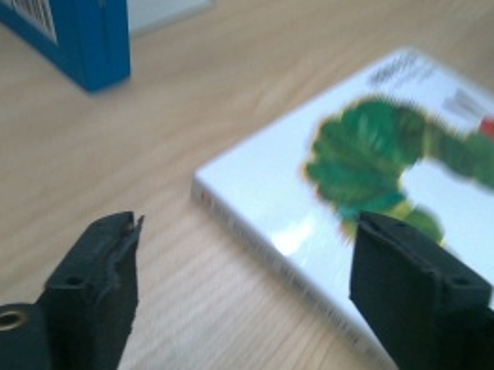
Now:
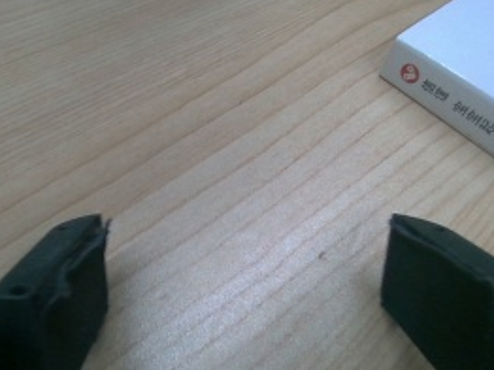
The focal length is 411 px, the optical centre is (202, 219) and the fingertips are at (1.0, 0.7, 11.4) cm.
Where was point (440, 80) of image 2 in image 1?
[222, 206]
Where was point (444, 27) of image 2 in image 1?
[231, 165]
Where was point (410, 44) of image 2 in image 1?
[202, 179]
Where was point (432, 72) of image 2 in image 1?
[218, 200]
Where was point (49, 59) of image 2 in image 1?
out of view
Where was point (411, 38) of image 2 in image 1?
[205, 173]
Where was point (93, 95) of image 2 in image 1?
out of view
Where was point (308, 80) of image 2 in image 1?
[138, 197]
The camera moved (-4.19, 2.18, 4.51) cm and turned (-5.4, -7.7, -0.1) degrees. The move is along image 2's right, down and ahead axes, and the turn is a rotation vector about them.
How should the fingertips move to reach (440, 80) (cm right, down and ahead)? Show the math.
Match in image 1: (222, 206)
Lens distortion: small
With the camera's turn undone = (222, 206) rotated by (5.4, 7.7, 0.1) degrees = (279, 167)
Disparity in x = 279 - 440 = -161 px
Pixels from centre = 279 - 202 = 77 px
Depth = (focal length * move right - pixels from centre * move ahead) / disparity = (411 * (-4.19) - 77 * 4.51) / (-161) = (-1722.09 - 347.27) / (-161) = -2069.36 / (-161) = 12.9 cm
Right of the camera = (x - centre x) * depth / focal length = (440 - 202) * 12.9 / 411 = 7.5 cm
Down from the camera = (y - centre y) * depth / focal length = (80 - 219) * 12.9 / 411 = -4.4 cm
Offset = (right, down, depth) - fingertips = (7.5, -4.4, 12.9) - (1.0, 0.7, 11.4) = (6.5, -5.1, 1.5) cm
Is that point where the fingertips would close? no
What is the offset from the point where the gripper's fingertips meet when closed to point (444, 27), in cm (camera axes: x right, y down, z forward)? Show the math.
Match in image 1: (231, 165)
Lens distortion: small
With the camera's turn undone = (231, 165) rotated by (5.4, 7.7, 0.1) degrees = (289, 124)
Disparity in x = 289 - 444 = -155 px
Pixels from centre = 289 - 202 = 87 px
Depth = (focal length * move right - pixels from centre * move ahead) / disparity = (411 * (-4.19) - 87 * 4.51) / (-155) = (-1722.09 - 392.37) / (-155) = -2114.46 / (-155) = 13.6 cm
Right of the camera = (x - centre x) * depth / focal length = (444 - 202) * 13.6 / 411 = 8.0 cm
Down from the camera = (y - centre y) * depth / focal length = (27 - 219) * 13.6 / 411 = -6.4 cm
Offset = (right, down, depth) - fingertips = (8.0, -6.4, 13.6) - (1.0, 0.7, 11.4) = (7.0, -7.1, 2.2) cm
Is that point where the fingertips would close? no
